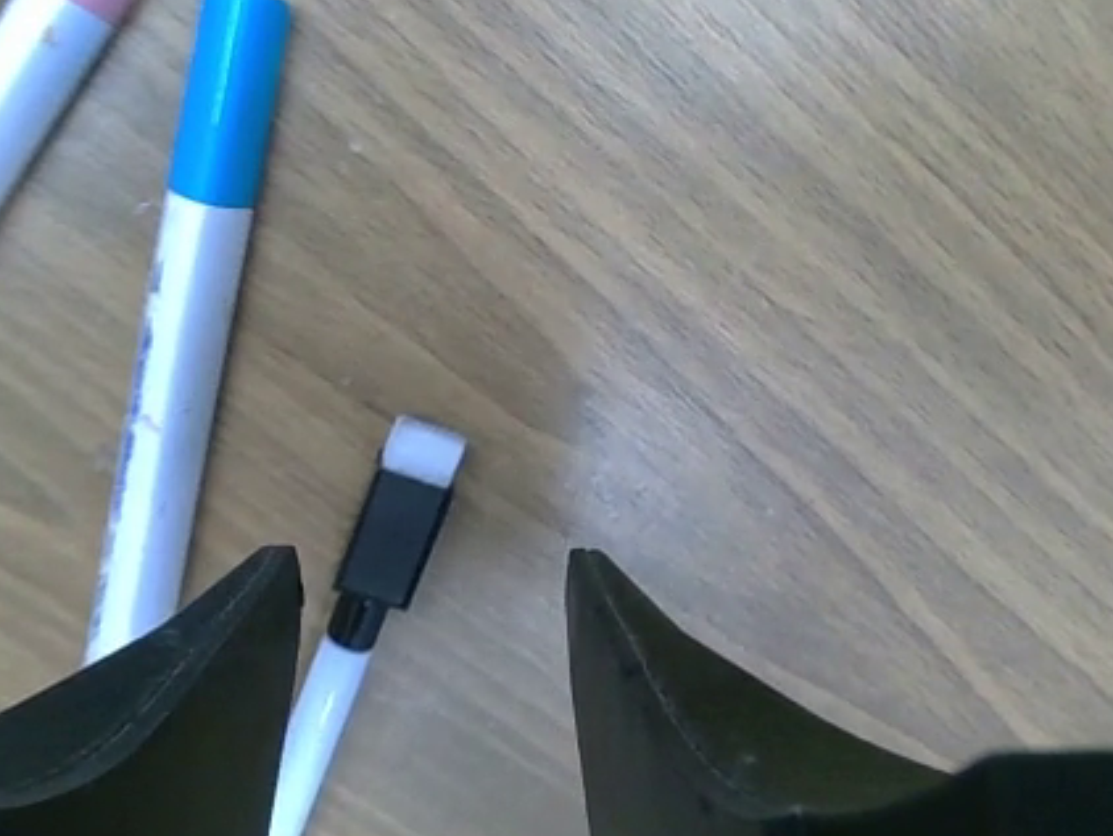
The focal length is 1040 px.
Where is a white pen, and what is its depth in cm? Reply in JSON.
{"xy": [233, 90], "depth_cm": 14.5}
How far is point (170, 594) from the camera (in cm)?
17.3
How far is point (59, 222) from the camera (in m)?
0.159
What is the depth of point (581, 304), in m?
0.169
